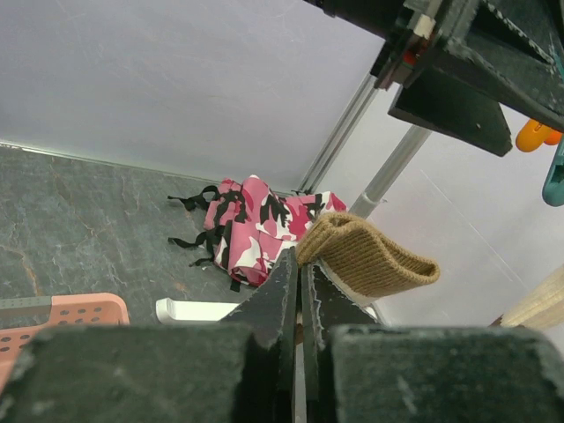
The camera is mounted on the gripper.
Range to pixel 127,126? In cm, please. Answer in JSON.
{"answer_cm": 74.2}

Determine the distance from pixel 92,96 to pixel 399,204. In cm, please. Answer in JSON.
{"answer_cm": 59.7}

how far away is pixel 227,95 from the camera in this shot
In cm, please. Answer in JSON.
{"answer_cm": 76.2}

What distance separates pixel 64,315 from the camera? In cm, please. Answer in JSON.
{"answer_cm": 38.7}

